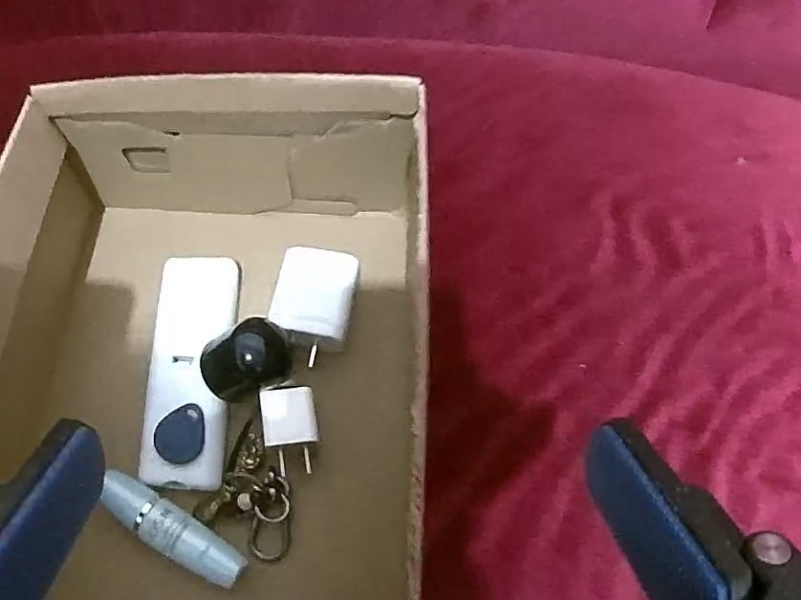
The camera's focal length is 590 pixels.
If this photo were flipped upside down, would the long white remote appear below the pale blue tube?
Yes
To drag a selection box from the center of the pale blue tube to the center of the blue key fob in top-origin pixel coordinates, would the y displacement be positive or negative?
Negative
